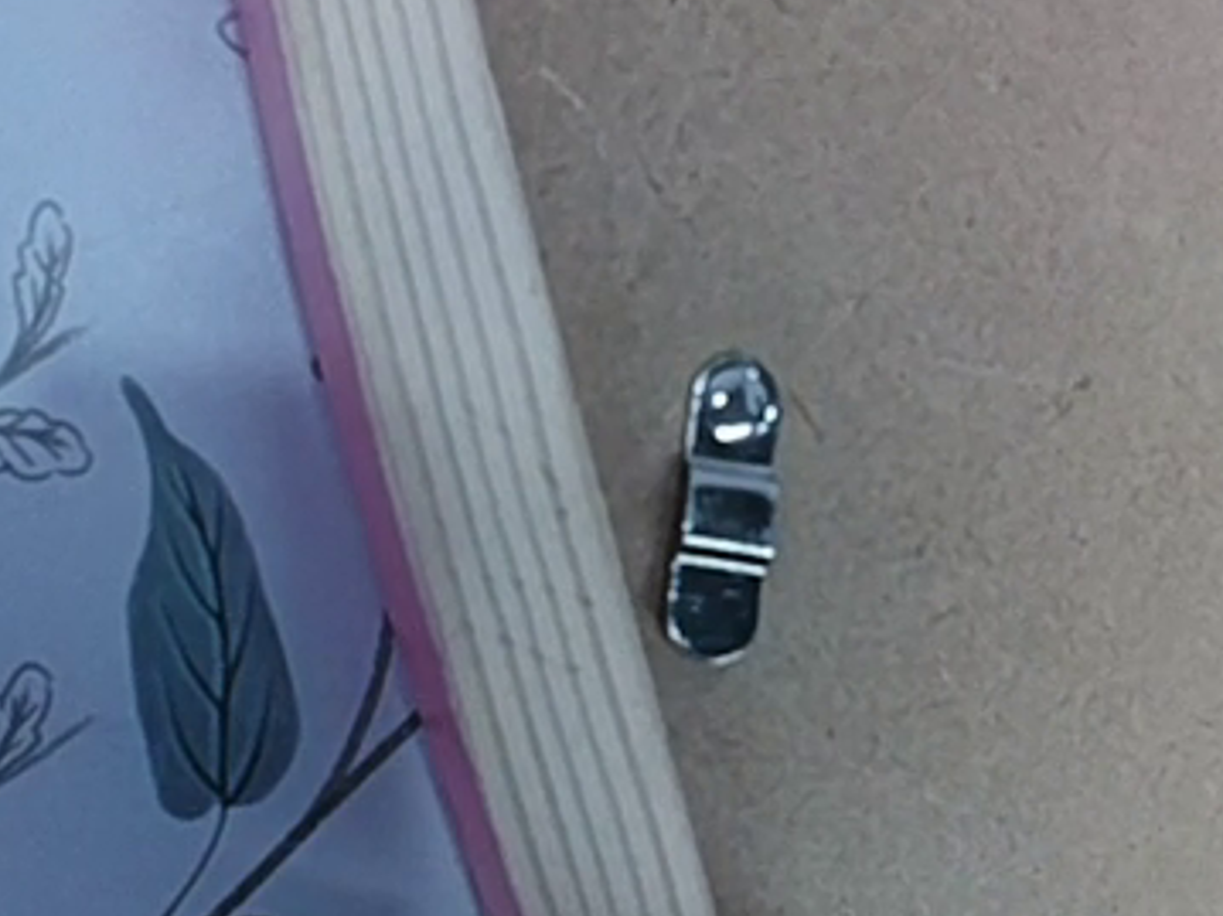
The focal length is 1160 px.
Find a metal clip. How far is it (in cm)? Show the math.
Position in the image: (730, 498)
Opposite edges: (710, 658), (745, 357)
Size in the image = sqrt((745 - 710)^2 + (658 - 357)^2) = 303 px
Actual size: about 2.4 cm
Depth = focal length * actual size / size in the image = 1160 * 2.4 / 303 = 9.2 cm
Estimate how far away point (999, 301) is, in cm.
10.1
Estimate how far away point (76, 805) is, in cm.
8.4
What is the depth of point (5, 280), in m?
0.081
